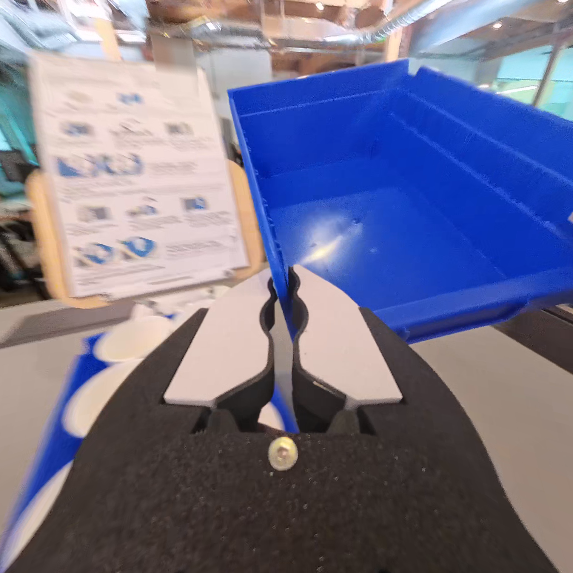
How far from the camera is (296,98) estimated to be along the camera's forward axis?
275 millimetres

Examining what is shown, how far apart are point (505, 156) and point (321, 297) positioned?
0.707 ft

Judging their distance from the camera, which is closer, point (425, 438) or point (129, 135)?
point (425, 438)

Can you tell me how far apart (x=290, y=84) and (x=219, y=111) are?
563.3 centimetres

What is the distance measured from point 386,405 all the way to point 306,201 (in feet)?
0.874

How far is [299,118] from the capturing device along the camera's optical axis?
289mm

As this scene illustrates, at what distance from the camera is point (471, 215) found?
0.740 feet

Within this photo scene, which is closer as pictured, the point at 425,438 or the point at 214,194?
the point at 425,438

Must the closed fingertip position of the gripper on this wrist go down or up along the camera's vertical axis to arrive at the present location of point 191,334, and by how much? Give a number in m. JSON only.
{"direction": "down", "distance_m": 0.026}

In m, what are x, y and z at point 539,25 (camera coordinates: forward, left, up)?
(4.352, -4.584, 4.729)

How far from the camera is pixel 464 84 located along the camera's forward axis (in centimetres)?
21.7

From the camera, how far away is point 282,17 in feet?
13.319

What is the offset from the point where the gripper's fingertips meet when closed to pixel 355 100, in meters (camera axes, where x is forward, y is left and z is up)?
(0.143, -0.083, 0.212)

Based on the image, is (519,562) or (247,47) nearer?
(519,562)

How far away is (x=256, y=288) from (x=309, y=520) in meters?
0.078

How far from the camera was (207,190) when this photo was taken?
0.449 meters

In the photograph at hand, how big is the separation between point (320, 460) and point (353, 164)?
1.161ft

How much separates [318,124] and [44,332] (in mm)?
668

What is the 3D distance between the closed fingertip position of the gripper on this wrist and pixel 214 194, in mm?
374

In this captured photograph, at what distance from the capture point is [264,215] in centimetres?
13.2

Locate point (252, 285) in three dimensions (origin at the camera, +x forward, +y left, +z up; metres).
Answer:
(0.107, 0.015, 0.000)

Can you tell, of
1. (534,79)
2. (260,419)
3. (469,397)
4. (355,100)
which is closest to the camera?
(260,419)

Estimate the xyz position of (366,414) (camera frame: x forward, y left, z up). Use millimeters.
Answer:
(60, -20, -32)

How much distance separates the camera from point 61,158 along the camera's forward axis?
1.264 feet

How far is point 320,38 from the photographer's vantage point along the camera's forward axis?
436.9cm

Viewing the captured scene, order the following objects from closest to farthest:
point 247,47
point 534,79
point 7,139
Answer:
point 7,139 < point 247,47 < point 534,79

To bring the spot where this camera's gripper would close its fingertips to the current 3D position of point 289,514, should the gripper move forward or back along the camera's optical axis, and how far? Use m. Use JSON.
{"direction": "back", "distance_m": 0.102}
